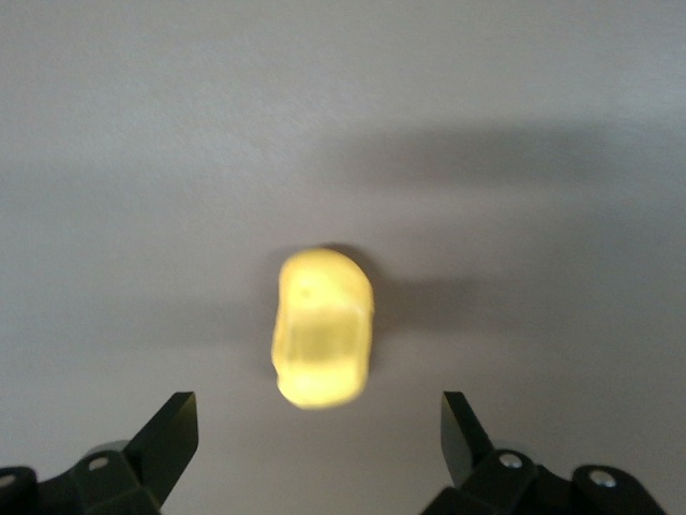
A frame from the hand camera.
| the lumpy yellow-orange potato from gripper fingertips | 5.6 cm |
